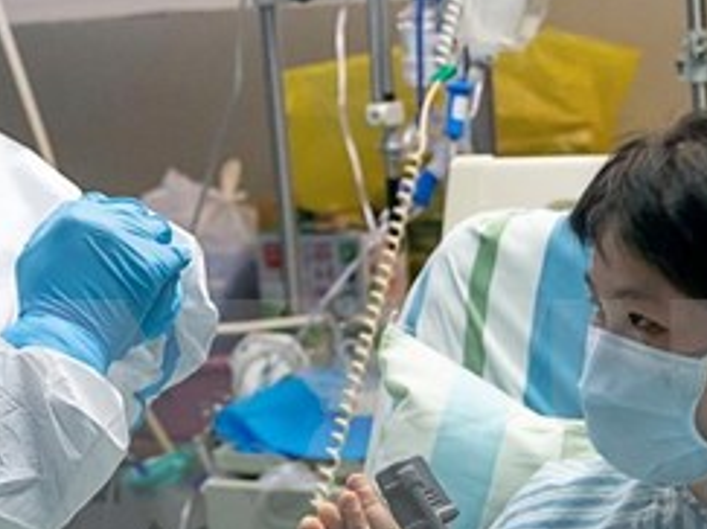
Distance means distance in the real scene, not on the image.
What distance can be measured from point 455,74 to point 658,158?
3.33 feet

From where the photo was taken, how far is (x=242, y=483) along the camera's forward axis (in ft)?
7.55

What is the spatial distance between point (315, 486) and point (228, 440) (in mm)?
263

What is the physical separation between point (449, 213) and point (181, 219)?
123 centimetres

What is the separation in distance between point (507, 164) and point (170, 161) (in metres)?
1.59

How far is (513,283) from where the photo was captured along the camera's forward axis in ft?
5.78

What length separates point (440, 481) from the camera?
155cm

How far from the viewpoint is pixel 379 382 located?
5.91ft

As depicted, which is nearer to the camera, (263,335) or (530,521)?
(530,521)

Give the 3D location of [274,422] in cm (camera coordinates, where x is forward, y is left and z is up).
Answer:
(242, 9, -19)

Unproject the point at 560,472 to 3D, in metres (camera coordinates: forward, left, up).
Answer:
(1.53, -0.15, -0.15)

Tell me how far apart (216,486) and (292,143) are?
2.69ft

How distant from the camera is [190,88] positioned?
3408 mm

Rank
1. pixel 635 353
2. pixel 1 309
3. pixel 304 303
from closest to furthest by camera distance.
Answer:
pixel 635 353, pixel 1 309, pixel 304 303

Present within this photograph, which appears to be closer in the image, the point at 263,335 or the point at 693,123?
the point at 693,123

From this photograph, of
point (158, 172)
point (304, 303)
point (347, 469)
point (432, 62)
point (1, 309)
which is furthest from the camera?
point (158, 172)

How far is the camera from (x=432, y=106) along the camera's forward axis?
2269 millimetres

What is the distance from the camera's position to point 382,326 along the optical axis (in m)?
2.03

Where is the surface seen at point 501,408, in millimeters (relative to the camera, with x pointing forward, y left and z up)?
(1660, -120, -116)

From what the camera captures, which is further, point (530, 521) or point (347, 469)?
point (347, 469)

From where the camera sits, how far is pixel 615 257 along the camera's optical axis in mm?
1312

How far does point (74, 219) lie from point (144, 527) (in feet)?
2.65

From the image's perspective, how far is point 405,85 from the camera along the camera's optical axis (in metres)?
2.60
